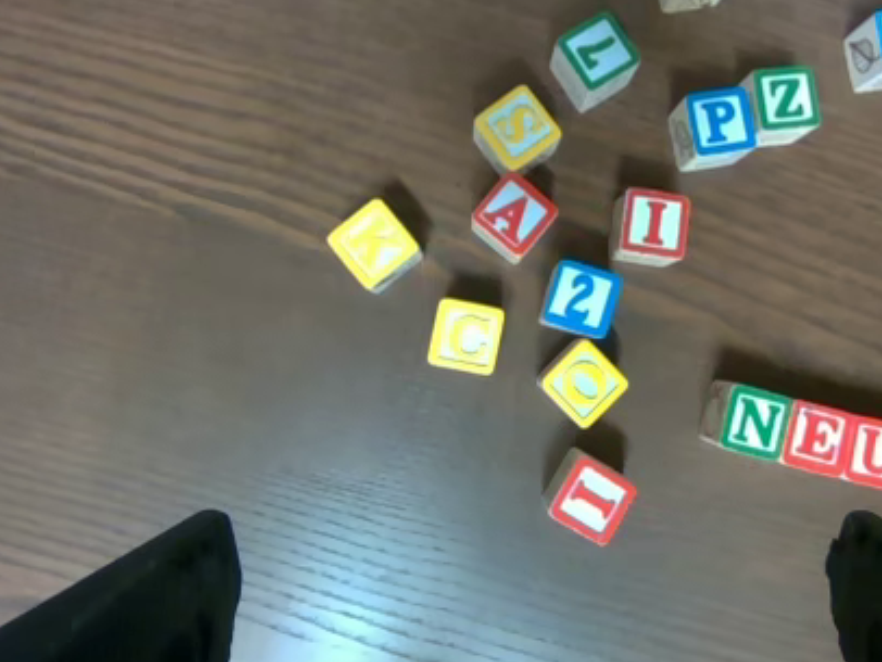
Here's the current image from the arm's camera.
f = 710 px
**Teleop check — nudging the hand 100 mm forward, would it still be short of the blue-lettered cube near (583, 298)? Write 1 for yes and 0 for no.**
1

**Is the blue-lettered cube near (583, 298) left or right of the gripper, and by how much? I need it in millimeters. Tell me briefly.**
About 25 mm to the right, I think.

